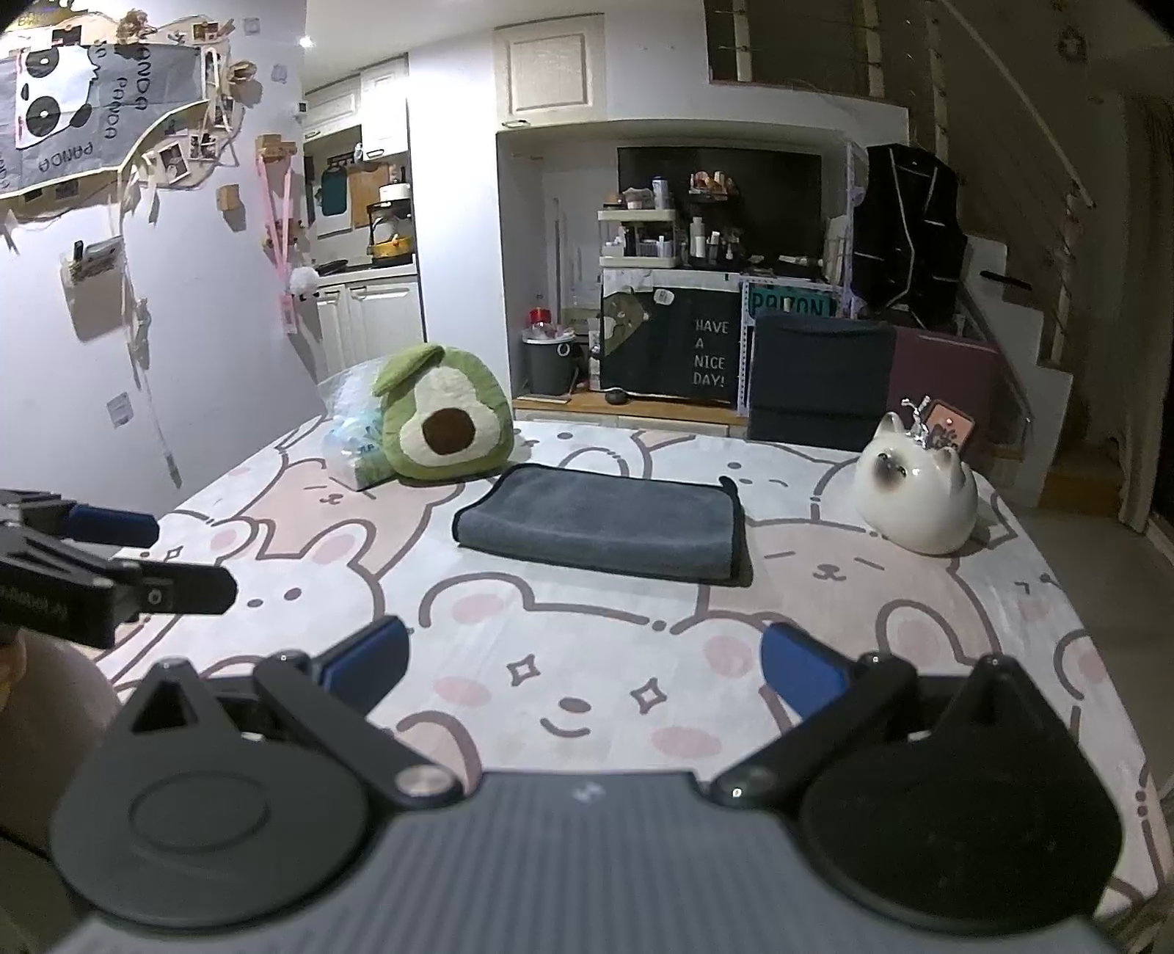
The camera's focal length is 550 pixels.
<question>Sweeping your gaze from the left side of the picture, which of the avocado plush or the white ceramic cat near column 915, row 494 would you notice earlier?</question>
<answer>the avocado plush</answer>
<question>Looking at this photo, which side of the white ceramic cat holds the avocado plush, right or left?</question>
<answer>left</answer>
